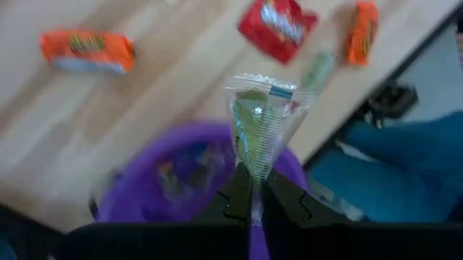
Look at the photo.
What's the grasp width for the orange packet at 79,50?

3.7 cm.

What's the distance from my viewpoint to the orange packet at 79,50?

21.8 cm.

